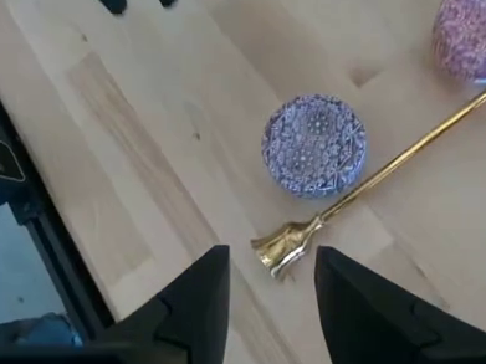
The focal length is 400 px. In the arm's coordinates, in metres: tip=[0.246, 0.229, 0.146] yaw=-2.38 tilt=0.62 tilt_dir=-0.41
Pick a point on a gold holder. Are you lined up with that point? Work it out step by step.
Gold holder: at (281, 247)
Spot straight below the gripper: (322, 274)
Gap right in the picture ≈ -0.023 m
Gap up in the picture ≈ 0.015 m
Picture right, in the arm's axes = (cos(yaw), sin(yaw)) = (cos(-2.38), sin(-2.38)) = (-0.724, -0.690)
Picture up, in the arm's axes = (-sin(yaw), cos(yaw)) = (0.690, -0.724)
Move = gap right × picture right + gap up × picture up = -0.023 × (-0.724, -0.690) + 0.015 × (0.690, -0.724) = (0.027, 0.005) m
Goal = tip + move = (0.246, 0.229) + (0.027, 0.005) = (0.273, 0.234) m
Distance to move = √(0.027² + 0.005²) = 0.027 m
Lined up (within 0.02 m)? 0.027 ≥ 0.02, so no
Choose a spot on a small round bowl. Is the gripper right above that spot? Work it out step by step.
Small round bowl: at (313, 134)
Spot straight below the gripper: (322, 274)
Gap right in the picture ≈ 0.000 m
Gap up in the picture ≈ 0.081 m
Picture right, in the arm's axes = (cos(yaw), sin(yaw)) = (cos(-2.38), sin(-2.38)) = (-0.724, -0.690)
Picture up, in the arm's axes = (-sin(yaw), cos(yaw)) = (0.690, -0.724)
Move = gap right × picture right + gap up × picture up = 0.000 × (-0.724, -0.690) + 0.081 × (0.690, -0.724) = (0.056, -0.059) m
Goal = tip + move = (0.246, 0.229) + (0.056, -0.059) = (0.302, 0.170) m
Distance to move = √(0.056² + (-0.059)²) = 0.081 m
Lined up (within 0.02 m)? 0.081 ≥ 0.02, so no
